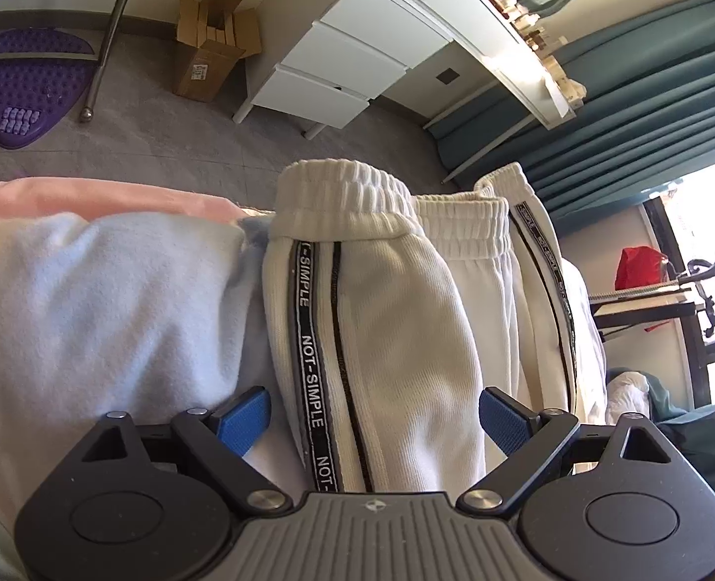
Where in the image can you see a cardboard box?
(208,48)

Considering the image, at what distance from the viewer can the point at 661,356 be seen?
118.6 centimetres

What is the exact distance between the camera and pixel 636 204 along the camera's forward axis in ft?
4.096

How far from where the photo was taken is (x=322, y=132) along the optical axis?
4.343 feet

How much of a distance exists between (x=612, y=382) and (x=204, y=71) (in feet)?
5.671

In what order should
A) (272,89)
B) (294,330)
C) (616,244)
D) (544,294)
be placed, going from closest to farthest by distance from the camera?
(294,330) < (544,294) < (272,89) < (616,244)

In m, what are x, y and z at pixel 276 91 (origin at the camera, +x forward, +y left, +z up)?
(0.942, 0.239, 0.577)

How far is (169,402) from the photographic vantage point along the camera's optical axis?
11.5 centimetres

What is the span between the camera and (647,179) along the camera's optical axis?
3.754 ft

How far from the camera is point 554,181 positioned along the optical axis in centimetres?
147.2

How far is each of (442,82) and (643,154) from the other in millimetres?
1009

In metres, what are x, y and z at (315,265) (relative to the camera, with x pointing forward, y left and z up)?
(0.177, 0.020, 0.012)

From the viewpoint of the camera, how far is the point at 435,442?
0.576ft

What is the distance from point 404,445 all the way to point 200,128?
1.099m

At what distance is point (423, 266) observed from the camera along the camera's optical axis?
17.9 centimetres

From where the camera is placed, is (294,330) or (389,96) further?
(389,96)

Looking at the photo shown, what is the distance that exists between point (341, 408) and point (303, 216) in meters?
0.092

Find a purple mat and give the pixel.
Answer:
(20, 88)

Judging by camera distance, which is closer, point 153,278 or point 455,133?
point 153,278
